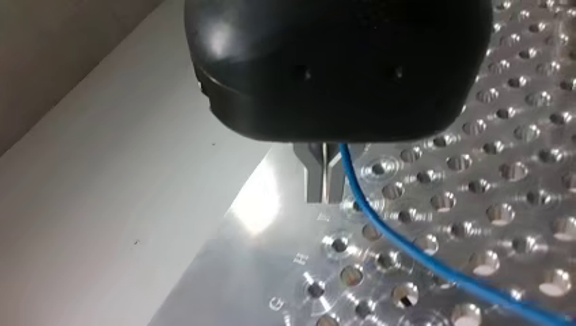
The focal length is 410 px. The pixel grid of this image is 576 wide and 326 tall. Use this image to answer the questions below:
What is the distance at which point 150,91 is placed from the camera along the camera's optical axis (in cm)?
182.4

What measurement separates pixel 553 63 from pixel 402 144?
77 mm

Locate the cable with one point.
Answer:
(400, 241)

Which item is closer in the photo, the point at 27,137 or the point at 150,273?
the point at 150,273

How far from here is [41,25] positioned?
2045mm

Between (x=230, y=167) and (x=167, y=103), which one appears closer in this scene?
(x=230, y=167)

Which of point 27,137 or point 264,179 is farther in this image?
point 27,137

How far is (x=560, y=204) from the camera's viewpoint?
0.469 ft

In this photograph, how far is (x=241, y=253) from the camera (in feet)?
0.59

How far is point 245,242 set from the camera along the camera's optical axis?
18.1 cm

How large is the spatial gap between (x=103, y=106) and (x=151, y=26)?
0.68 meters

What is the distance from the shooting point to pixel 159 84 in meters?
1.84

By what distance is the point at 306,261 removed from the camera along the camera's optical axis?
0.539ft

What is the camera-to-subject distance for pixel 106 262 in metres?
1.22

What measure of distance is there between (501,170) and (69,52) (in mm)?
2468

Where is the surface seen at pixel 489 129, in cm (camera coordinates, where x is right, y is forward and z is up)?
(8.3, 17.4, 1.9)

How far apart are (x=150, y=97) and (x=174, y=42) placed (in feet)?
1.40

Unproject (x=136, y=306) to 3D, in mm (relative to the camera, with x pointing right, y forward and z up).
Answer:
(-405, 1076, -339)
